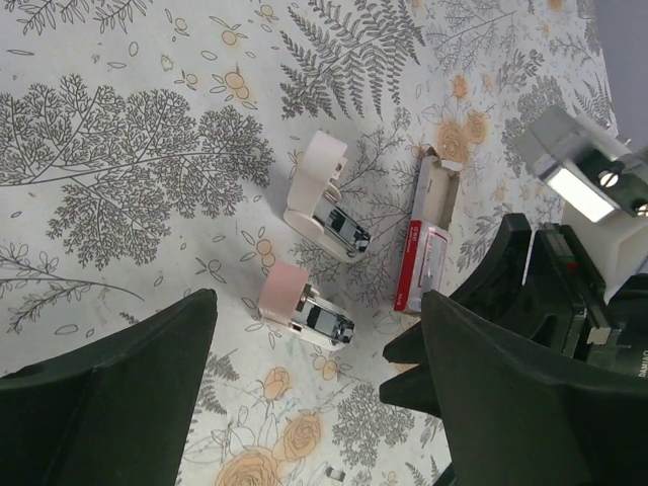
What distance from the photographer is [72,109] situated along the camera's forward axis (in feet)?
0.580

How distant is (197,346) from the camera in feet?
0.427

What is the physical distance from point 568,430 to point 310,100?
232mm

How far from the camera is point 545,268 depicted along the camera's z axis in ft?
0.597

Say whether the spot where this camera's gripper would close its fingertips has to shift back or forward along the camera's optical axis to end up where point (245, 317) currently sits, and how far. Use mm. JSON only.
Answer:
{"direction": "forward", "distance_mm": 73}

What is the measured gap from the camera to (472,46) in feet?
1.164

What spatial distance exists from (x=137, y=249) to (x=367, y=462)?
207 millimetres

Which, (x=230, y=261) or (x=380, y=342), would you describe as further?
(x=380, y=342)

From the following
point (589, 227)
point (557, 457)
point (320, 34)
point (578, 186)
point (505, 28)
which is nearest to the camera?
point (557, 457)

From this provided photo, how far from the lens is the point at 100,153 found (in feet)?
0.599

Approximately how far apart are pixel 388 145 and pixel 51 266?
0.727 ft

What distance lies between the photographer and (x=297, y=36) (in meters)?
0.247

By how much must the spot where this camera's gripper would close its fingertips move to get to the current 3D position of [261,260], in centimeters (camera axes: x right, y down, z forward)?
(-3.4, -1.1, 8.0)

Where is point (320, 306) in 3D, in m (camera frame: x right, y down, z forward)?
(-0.003, 0.034, 0.234)

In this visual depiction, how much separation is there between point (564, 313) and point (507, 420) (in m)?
0.095

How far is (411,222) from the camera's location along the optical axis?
29.3 cm

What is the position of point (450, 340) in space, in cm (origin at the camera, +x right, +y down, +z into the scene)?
(3.7, 2.7, 11.7)

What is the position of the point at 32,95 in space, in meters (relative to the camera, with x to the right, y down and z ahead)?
(-0.127, -0.066, 0.168)

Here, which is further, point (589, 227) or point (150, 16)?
point (150, 16)

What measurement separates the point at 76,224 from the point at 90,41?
0.282 feet

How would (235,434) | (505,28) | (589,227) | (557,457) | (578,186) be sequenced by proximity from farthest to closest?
1. (505,28)
2. (235,434)
3. (589,227)
4. (578,186)
5. (557,457)

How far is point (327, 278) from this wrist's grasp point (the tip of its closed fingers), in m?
0.107

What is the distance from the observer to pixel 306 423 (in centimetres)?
24.4

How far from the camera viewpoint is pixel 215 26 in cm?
21.6

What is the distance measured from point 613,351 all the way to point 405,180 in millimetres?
178

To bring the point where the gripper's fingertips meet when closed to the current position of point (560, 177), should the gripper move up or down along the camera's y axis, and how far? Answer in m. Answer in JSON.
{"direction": "up", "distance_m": 0.045}

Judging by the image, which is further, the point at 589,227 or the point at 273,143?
the point at 273,143
